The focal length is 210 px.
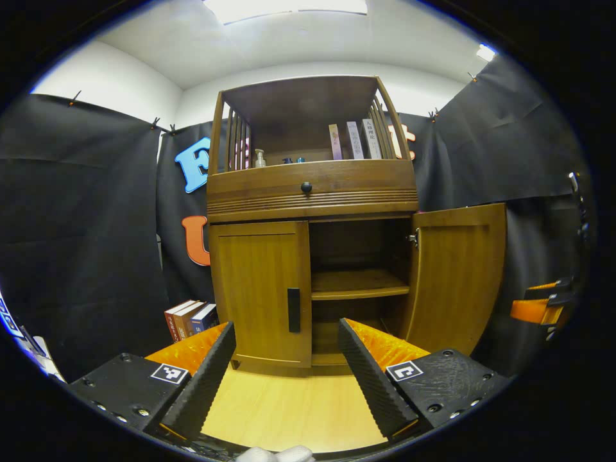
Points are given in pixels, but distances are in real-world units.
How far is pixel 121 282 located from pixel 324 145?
117.2 cm

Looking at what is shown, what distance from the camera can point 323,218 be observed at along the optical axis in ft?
1.544

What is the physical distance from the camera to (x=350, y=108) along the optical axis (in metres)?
0.675

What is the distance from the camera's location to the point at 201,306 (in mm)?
586

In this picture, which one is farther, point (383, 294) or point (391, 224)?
point (391, 224)

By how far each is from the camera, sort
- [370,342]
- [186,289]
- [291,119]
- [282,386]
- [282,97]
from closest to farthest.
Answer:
1. [370,342]
2. [282,386]
3. [282,97]
4. [291,119]
5. [186,289]

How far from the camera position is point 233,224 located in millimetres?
484

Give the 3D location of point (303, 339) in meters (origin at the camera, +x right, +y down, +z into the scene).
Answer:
(-0.007, 0.328, 0.481)

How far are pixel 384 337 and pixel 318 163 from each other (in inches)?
17.41

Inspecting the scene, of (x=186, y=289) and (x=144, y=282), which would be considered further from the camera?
(x=186, y=289)

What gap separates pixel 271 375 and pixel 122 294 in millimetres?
770

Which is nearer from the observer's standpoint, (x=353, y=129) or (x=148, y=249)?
(x=353, y=129)

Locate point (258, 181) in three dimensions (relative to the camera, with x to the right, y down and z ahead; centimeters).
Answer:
(-12.0, -13.7, 47.9)

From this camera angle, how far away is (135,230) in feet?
2.463

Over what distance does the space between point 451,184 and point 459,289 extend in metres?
1.003

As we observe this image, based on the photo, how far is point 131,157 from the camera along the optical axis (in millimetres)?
708

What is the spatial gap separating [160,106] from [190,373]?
199.8 cm

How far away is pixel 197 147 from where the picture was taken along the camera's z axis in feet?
3.088

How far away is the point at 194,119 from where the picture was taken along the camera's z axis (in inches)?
47.85

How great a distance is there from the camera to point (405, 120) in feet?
3.181

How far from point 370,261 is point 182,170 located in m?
1.099

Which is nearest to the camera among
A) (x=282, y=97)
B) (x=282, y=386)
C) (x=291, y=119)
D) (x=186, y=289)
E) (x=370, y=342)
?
(x=370, y=342)

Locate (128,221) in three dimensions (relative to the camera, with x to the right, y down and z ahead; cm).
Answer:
(-86.0, -6.0, 71.2)
